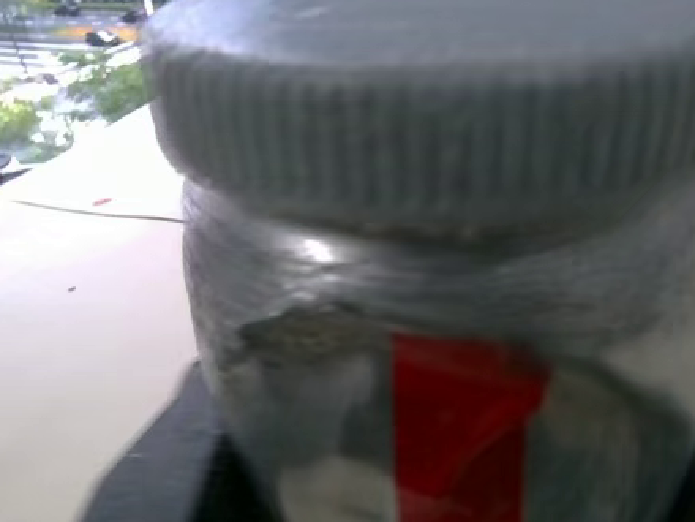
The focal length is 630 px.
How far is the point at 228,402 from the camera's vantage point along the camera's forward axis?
0.061 metres

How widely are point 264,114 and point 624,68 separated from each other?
0.029 m

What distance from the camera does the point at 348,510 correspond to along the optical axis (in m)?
0.057

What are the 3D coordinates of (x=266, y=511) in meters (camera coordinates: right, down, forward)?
(-0.009, 0.026, 0.064)

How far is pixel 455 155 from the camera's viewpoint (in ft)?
0.164

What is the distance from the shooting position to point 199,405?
0.068 m

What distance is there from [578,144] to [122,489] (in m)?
0.052

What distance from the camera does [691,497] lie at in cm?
6.0

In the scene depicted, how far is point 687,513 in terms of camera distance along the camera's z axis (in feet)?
0.197

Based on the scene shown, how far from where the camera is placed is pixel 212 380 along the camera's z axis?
0.064 m

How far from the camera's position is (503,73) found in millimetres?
48

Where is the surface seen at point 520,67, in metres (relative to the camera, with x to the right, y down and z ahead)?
(0.013, -0.015, 0.048)

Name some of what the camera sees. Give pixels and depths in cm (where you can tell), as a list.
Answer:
- jar (457, 443)
- lid (457, 78): 4.8 cm

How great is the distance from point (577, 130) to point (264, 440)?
0.039 metres

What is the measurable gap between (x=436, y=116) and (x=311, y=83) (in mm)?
10
